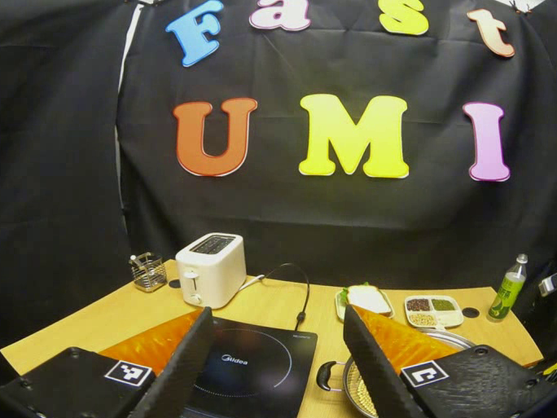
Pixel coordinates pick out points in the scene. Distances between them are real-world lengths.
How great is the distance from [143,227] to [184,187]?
265 mm

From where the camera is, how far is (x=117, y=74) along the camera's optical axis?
0.76 m

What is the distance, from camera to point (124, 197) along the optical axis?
0.90 m

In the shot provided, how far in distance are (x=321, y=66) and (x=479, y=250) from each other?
876mm

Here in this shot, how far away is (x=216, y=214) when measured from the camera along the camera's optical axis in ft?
2.76

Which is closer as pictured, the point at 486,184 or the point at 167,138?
the point at 486,184

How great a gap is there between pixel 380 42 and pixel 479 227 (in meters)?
0.77

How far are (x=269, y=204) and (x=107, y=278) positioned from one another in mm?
705

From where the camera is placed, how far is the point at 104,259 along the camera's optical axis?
805 mm

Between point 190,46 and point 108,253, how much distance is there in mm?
936

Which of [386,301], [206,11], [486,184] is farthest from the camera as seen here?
[206,11]

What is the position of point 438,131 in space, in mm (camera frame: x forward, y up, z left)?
(672, 272, -502)

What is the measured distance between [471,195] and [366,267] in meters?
0.44

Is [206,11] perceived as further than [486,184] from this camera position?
Yes

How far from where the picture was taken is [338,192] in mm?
766

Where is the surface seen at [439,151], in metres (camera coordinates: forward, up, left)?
(0.674, 0.199, -0.495)

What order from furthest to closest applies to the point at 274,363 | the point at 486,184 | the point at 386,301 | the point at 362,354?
1. the point at 486,184
2. the point at 386,301
3. the point at 274,363
4. the point at 362,354

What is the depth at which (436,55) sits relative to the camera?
0.62 meters

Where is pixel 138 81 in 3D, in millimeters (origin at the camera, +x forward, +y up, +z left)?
(808, 564, 566)

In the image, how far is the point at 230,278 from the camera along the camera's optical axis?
0.63 meters

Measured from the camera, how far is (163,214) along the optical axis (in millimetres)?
878

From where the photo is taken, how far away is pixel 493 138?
59.9cm

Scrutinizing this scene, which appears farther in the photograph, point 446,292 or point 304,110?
point 304,110
